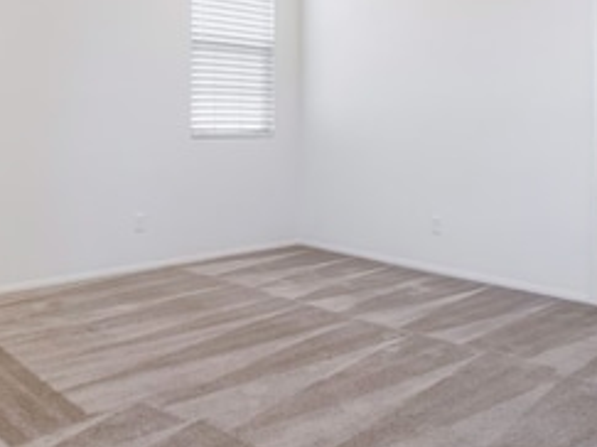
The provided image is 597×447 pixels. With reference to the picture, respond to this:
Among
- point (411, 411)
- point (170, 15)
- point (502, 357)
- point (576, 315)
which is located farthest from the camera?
point (170, 15)

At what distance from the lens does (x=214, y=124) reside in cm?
556

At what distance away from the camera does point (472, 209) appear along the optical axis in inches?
198

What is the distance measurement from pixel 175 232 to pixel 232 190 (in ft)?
2.20

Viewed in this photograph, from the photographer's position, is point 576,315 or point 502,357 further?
point 576,315

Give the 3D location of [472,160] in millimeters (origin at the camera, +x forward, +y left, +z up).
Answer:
(4986, -1289, 502)

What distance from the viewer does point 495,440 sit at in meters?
2.62

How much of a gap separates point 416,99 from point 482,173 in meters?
0.80

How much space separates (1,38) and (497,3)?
3508mm

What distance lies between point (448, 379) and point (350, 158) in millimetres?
2968

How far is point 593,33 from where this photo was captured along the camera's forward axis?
422 centimetres

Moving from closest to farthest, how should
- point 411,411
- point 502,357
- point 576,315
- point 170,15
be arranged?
point 411,411, point 502,357, point 576,315, point 170,15

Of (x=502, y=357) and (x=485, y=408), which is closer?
(x=485, y=408)

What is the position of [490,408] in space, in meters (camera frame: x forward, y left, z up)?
(2.89, -0.76, -0.72)

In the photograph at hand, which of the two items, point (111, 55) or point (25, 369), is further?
point (111, 55)

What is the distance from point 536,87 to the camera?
4.54m

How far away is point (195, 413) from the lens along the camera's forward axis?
2.74m

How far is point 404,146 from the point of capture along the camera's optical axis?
17.8ft

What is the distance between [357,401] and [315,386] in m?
0.22

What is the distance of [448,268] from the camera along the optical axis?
5226mm

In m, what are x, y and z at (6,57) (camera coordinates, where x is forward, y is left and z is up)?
(4.21, 1.99, 1.13)

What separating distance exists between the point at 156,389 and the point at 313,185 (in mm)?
3514

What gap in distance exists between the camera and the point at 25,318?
3.89 m
